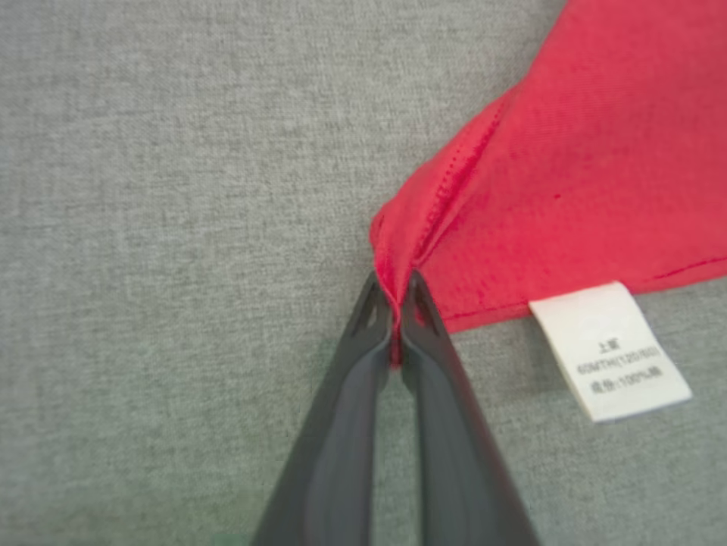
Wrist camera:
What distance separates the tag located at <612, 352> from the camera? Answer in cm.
8.7 centimetres
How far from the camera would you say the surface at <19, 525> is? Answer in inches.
3.4 inches
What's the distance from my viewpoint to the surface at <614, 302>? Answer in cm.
9.8 centimetres
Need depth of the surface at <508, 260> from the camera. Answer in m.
0.103 metres
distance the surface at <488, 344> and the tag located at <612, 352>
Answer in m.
0.030 metres
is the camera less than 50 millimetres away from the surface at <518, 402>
no
